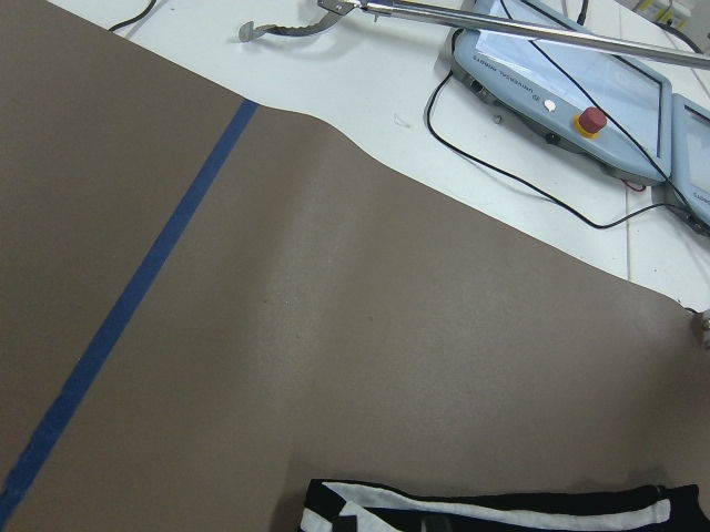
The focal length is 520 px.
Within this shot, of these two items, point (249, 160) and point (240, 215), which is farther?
point (249, 160)

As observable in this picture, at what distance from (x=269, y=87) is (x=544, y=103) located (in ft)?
1.034

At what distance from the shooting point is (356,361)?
283 millimetres

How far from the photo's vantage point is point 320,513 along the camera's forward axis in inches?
8.91

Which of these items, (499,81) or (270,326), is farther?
(499,81)

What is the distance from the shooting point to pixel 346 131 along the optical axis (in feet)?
1.686

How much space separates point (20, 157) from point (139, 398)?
0.145 metres

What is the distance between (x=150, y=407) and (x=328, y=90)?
39.2 centimetres

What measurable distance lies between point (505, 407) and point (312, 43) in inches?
17.18

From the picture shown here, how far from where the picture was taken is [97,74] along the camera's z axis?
31.2cm

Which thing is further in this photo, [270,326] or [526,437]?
[526,437]

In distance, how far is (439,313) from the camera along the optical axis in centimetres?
31.8

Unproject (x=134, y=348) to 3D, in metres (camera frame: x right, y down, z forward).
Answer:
(-0.105, 0.038, 0.246)

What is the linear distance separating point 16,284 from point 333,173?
189 mm

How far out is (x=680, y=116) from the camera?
0.694 metres

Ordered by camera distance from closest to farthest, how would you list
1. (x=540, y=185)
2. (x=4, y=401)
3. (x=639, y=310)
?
(x=4, y=401)
(x=639, y=310)
(x=540, y=185)

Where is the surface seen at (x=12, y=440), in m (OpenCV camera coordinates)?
(-0.142, 0.071, 0.213)

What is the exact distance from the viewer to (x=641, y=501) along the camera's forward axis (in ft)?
0.985

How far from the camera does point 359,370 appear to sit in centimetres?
28.1

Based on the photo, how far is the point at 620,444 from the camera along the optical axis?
31.8 centimetres

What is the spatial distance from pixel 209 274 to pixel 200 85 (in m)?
0.137

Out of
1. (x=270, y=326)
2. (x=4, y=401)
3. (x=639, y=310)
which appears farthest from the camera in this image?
(x=639, y=310)

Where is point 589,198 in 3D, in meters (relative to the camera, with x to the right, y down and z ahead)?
(0.270, -0.081, 0.596)
